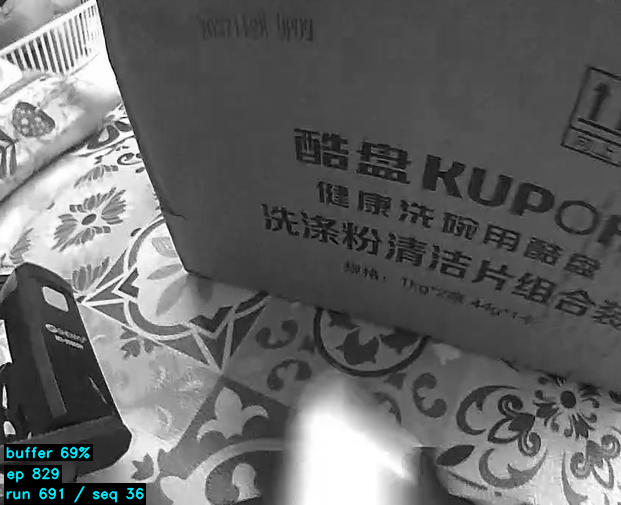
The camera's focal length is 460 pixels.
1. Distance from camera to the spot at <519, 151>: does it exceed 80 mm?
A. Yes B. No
A
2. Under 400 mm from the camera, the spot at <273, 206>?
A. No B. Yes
B
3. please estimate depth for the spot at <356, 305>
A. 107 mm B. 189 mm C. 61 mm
B
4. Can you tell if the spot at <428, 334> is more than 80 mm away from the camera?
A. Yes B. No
A
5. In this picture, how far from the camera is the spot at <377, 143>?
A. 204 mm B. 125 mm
B
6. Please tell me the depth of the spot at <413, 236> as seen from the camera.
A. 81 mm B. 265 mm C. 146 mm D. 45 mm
C
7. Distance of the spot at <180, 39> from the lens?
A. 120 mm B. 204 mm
A
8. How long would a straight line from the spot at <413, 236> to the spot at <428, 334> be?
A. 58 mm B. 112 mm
A
